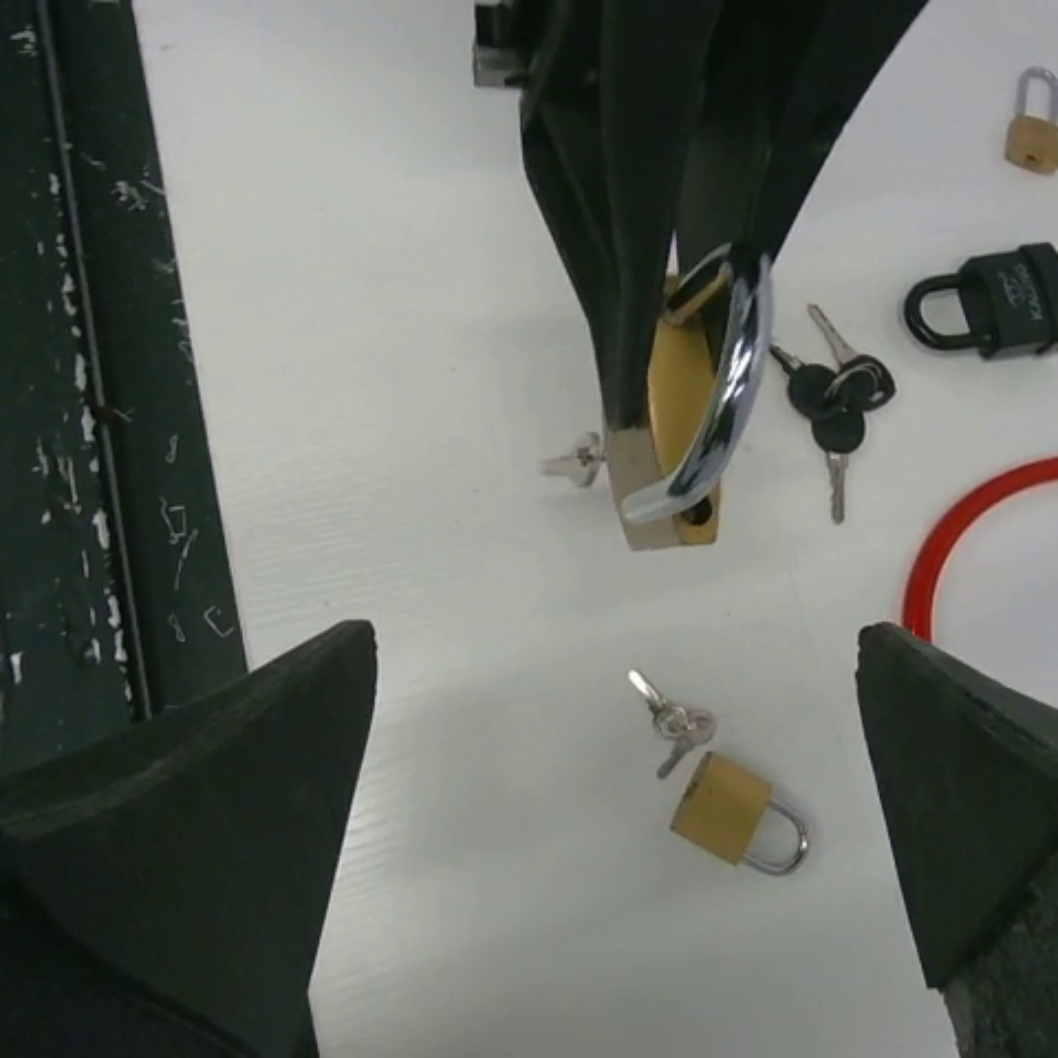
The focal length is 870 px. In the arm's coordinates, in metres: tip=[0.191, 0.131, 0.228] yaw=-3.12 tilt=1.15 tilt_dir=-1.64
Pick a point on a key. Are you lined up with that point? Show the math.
Key: at (840, 435)
Going straight down, the gripper lands at: (520, 723)
Error right in the picture ≈ 0.150 m
Error up in the picture ≈ 0.137 m
Picture right, in the arm's axes = (cos(yaw), sin(yaw)) = (cos(-3.12), sin(-3.12)) = (-1.000, -0.022)
Picture up, in the arm's axes = (-sin(yaw), cos(yaw)) = (0.022, -1.000)
Move = error right · picture right + error up · picture up = 0.150 · (-1.000, -0.022) + 0.137 · (0.022, -1.000) = (-0.147, -0.140) m
Target = tip + move = (0.191, 0.131) + (-0.147, -0.140) = (0.044, -0.009) m
Length of the move = √((-0.147)² + (-0.140)²) = 0.203 m
Lined up (within 0.02 m)? 0.203 ≥ 0.02, so no
